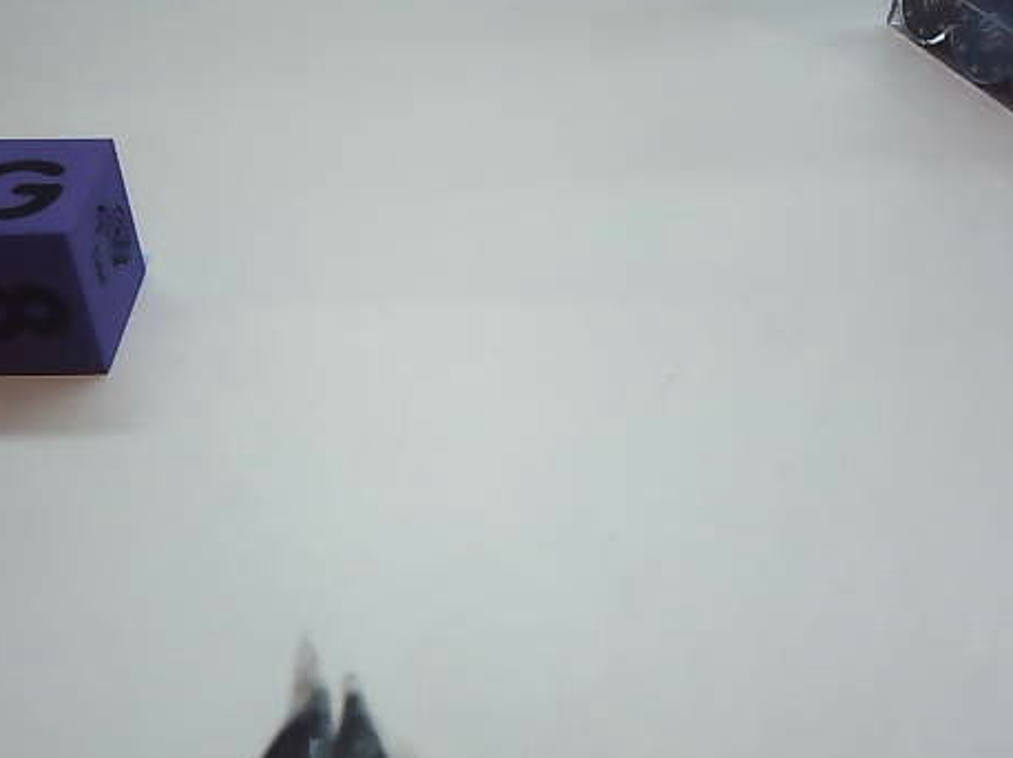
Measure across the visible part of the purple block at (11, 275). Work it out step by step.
Actual span: about 6.9 cm
Endpoints: (11, 140), (11, 372)
Span in the image = 372 - 140 = 232 px
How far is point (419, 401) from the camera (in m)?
0.287
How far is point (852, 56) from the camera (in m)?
0.451
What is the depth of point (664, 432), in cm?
27.6
